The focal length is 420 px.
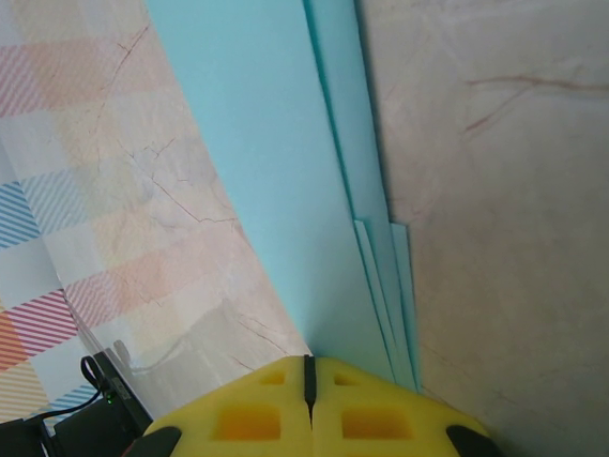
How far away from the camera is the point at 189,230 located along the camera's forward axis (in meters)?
0.129

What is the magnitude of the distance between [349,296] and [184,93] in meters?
0.059

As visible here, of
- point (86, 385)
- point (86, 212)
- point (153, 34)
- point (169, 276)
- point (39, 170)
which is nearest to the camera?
point (153, 34)

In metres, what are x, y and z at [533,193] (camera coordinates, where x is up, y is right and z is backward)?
(0.004, 0.025, -0.046)

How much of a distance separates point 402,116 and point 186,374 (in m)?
0.180

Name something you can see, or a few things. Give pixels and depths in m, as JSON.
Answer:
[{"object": "paper plane", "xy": [258, 124], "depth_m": 0.077}]

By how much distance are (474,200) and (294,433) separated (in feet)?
0.134

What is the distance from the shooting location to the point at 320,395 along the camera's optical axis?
2.83 inches

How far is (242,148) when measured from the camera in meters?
0.085

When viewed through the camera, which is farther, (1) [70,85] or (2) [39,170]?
(2) [39,170]

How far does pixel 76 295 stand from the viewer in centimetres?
48.2

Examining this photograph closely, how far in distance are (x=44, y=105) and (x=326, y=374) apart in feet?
0.786

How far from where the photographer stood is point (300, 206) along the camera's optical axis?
7.6 cm

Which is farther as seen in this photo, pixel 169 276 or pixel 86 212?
pixel 86 212

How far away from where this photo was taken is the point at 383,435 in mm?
70

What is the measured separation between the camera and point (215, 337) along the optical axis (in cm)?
14.7

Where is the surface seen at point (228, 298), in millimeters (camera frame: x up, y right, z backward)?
(-21, -22, -125)

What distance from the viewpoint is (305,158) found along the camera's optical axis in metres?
0.070
